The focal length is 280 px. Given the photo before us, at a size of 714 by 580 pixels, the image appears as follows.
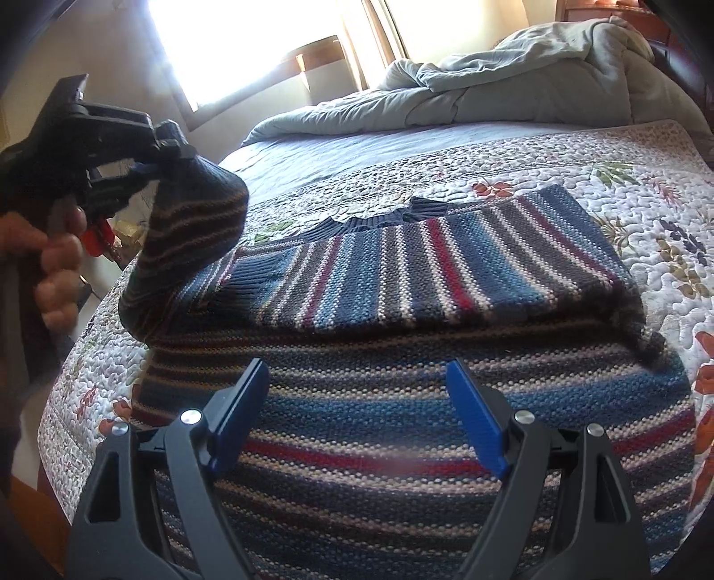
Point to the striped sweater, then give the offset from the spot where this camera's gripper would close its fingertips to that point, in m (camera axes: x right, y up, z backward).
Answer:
(401,401), offset (0.025, -0.030, -0.027)

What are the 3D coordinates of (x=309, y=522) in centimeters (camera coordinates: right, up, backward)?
(-2.9, -13.3, -11.5)

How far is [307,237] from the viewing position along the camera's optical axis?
35.8 centimetres

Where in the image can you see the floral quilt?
(624, 178)

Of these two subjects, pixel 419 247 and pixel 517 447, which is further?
pixel 419 247

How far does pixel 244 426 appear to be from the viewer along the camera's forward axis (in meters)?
0.08

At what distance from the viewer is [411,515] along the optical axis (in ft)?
0.34

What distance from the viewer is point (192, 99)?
1.45m

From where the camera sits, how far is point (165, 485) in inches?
5.91

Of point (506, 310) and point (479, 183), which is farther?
point (479, 183)

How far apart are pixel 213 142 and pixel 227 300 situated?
82.58 inches

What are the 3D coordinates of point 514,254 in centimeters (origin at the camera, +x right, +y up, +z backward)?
(13.0, 3.2, -20.1)

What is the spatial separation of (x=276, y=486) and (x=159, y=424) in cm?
16.2

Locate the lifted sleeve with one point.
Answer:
(191, 231)

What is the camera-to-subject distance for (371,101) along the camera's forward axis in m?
0.73

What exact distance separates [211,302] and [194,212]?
5.15 inches

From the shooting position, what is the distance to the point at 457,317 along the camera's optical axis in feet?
0.56

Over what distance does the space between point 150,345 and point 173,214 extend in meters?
0.20

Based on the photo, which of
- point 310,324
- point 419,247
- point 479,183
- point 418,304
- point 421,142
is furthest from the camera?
point 421,142

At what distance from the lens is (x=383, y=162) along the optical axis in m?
0.53
